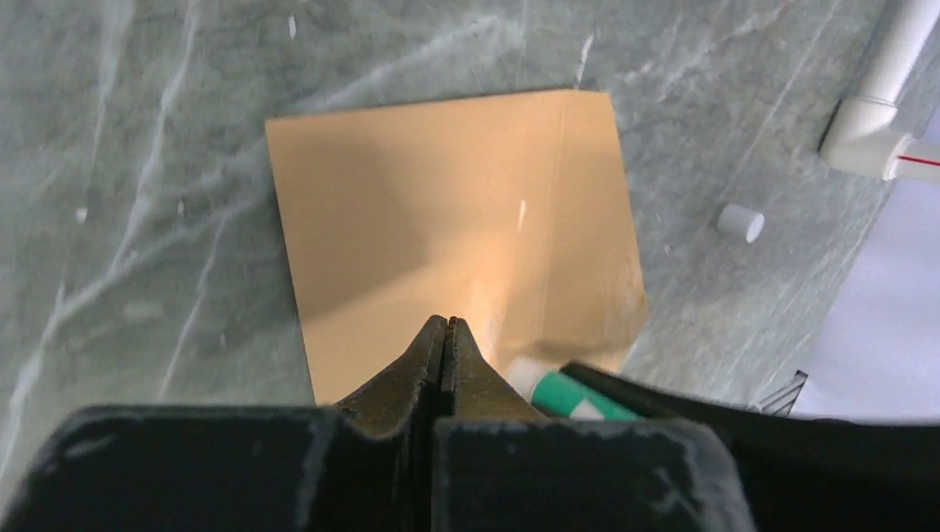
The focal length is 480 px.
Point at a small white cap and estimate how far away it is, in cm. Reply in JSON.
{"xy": [738, 221], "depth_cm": 30.5}
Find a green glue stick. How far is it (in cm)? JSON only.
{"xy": [547, 387], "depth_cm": 18.7}
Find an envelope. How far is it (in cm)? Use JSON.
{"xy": [455, 200], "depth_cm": 17.4}
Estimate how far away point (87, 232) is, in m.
0.113
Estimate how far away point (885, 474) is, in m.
0.119
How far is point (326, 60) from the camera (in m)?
0.129
